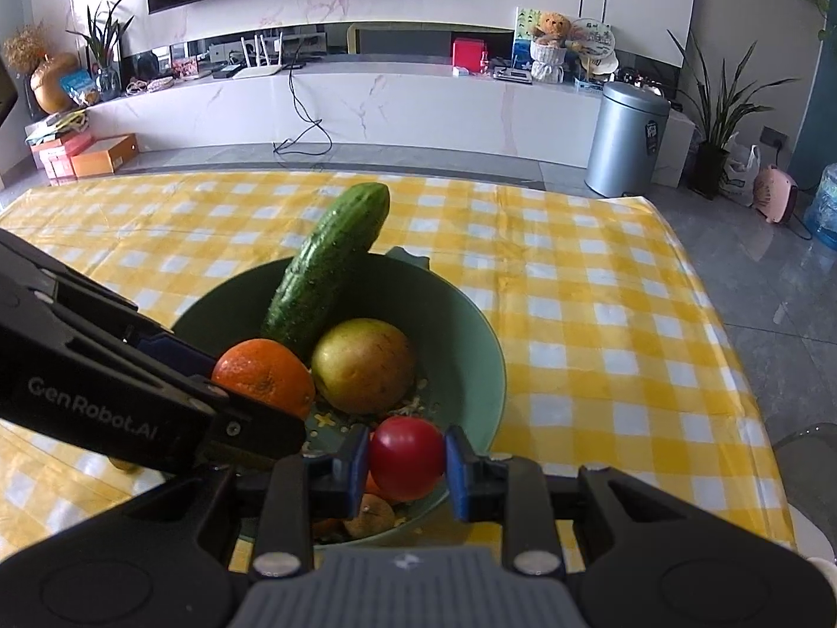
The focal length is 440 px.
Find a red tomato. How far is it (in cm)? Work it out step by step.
Position in the image: (406, 456)
Edges: (406, 416), (406, 501)
Size in pixels = 501 - 416 = 85 px
Actual size ≈ 2.8 cm
Distance from the camera = focal length × actual size / size in pixels = 440 × 2.8 / 85 = 14.5 cm
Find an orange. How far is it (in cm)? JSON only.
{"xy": [265, 374], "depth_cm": 16.5}
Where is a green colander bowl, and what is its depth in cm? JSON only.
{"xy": [474, 347], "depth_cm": 25.4}
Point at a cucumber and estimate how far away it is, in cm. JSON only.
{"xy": [327, 270], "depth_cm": 25.7}
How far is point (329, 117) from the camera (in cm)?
159.2
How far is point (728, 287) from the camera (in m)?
1.089
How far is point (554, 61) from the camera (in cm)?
141.3
